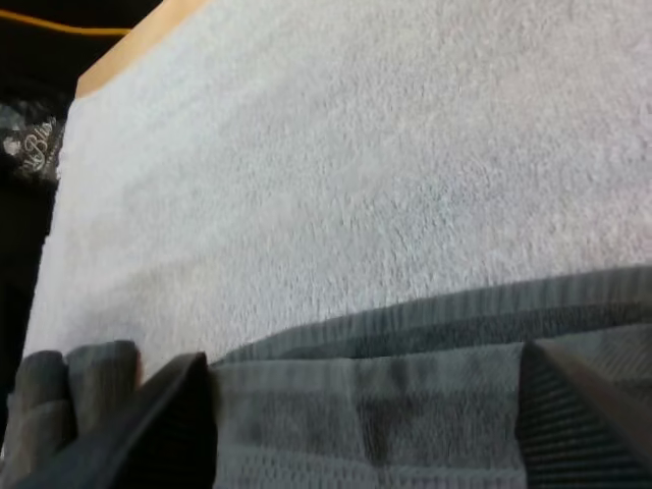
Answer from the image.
### Give the 3D distance separating pixel <636, 220> and pixel <513, 171>.
A) 2 cm B) 1 cm C) 5 cm
C

### Quick one: depth of pixel <513, 171>?
A) 36 cm B) 13 cm C) 22 cm
C

### Tell me the distance between the camera and pixel <318, 128>.
A) 21 cm B) 30 cm
B

### Give me the range from the camera to pixel <424, 116>.
A) 50 cm B) 25 cm
B

### which of pixel <187, 122> and pixel <625, 87> does the camera see from farther away
A) pixel <625, 87> B) pixel <187, 122>
B

### Taking pixel <636, 220> as the closer one, how much farther is pixel <151, 22>?
A) 30 cm B) 21 cm C) 15 cm
A

### Checking: how far is pixel <424, 116> from pixel <151, 22>?
A) 8 cm B) 32 cm C) 16 cm
B

